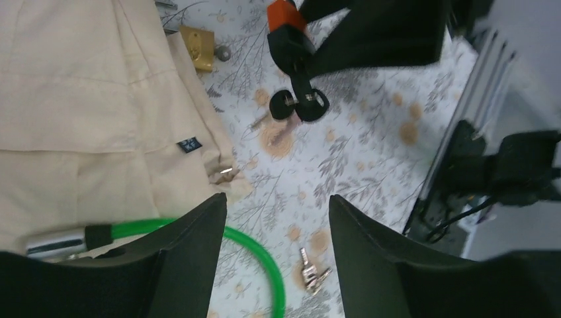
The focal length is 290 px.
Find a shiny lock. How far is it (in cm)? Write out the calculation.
Pixel: (197, 38)
Endpoints: (195, 68), (197, 28)
Apparent size = sqrt((197 - 195)**2 + (68 - 28)**2) = 40 px
Real size ~ 4.6 cm
Distance = focal length * real size / apparent size = 290 * 4.6 / 40 = 33.4 cm
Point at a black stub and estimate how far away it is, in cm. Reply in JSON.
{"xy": [281, 109], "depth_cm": 19.4}
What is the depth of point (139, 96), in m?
0.27
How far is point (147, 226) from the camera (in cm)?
26.2
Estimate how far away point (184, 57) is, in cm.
29.5
